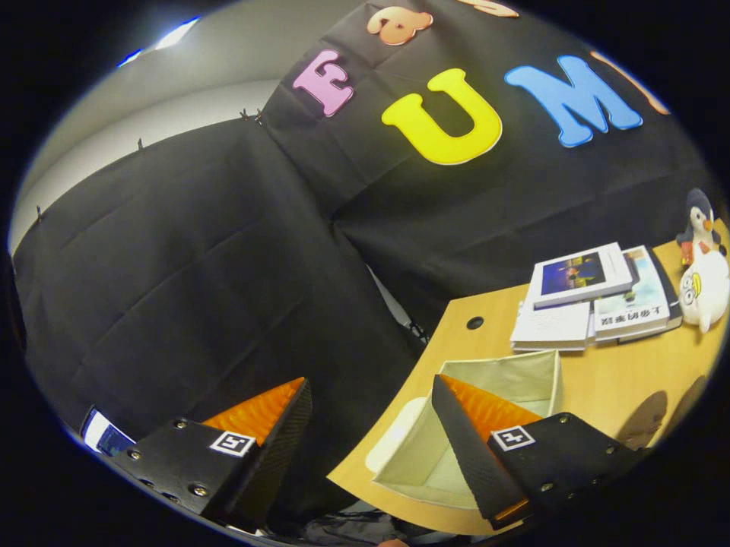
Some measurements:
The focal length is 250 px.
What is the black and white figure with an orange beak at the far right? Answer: A toy penguin
is the storage box at (523, 377) behind point (187, 393) depth-wise
(yes/no) Answer: No
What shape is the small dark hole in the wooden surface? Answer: The small dark hole is round.
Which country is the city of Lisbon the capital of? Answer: Lisbon is the capital of Portugal.
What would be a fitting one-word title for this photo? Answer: Workspace
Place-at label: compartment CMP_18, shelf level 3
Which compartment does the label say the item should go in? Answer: CMP_18
